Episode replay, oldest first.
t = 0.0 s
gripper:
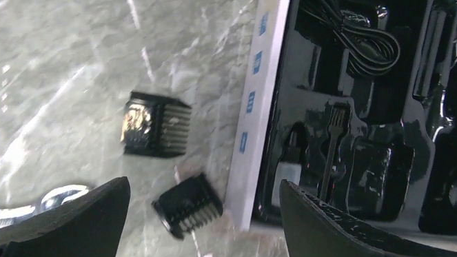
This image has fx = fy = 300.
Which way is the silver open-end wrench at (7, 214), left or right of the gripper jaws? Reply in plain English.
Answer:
To reach the silver open-end wrench at (7, 214), the hand has to go left.
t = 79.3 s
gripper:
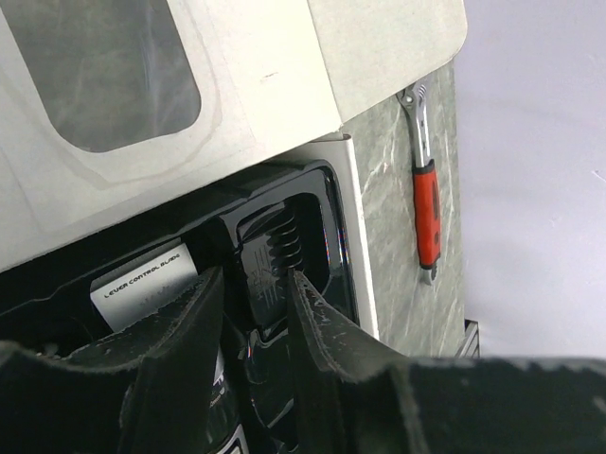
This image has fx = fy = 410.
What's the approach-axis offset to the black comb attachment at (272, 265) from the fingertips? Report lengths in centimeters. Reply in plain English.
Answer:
The forward distance from the fingertips along the approach axis to the black comb attachment at (272, 265) is 1.1 centimetres.
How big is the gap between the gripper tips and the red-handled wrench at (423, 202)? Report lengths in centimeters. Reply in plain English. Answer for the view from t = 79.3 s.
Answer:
Distance from the fingertips to the red-handled wrench at (423, 202): 29.2 centimetres.
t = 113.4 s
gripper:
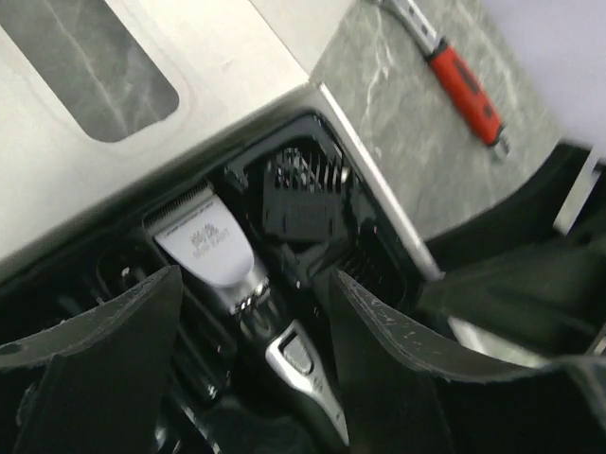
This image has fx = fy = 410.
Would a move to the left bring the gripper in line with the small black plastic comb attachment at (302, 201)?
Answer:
Nope
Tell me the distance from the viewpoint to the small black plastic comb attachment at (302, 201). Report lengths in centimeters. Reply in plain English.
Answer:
The small black plastic comb attachment at (302, 201) sits 21.4 centimetres from the camera.
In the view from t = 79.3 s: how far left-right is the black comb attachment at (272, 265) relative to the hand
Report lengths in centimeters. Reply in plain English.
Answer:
In the left-right direction, the black comb attachment at (272, 265) is displaced from the claw by 0.7 centimetres right.
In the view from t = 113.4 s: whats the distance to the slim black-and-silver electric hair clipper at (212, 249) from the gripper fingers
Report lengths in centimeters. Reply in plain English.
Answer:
The gap between the jaw tips and the slim black-and-silver electric hair clipper at (212, 249) is about 5.0 centimetres.
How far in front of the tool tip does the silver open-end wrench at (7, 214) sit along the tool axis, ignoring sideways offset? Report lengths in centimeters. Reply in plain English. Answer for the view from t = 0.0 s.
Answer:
The forward offset of the silver open-end wrench at (7, 214) from the gripper's fingertips along the gripper's pointing direction is 2.1 centimetres.
